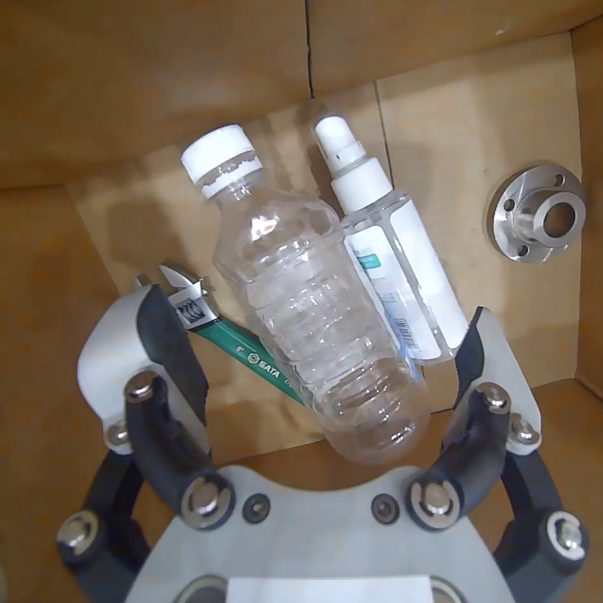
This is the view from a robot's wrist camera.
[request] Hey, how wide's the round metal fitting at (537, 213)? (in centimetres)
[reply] About 5.9 cm across.
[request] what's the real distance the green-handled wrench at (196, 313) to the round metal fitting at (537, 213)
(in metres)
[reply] The distance is about 0.205 m.
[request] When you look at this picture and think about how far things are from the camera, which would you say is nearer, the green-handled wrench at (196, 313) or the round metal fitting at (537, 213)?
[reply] The round metal fitting.
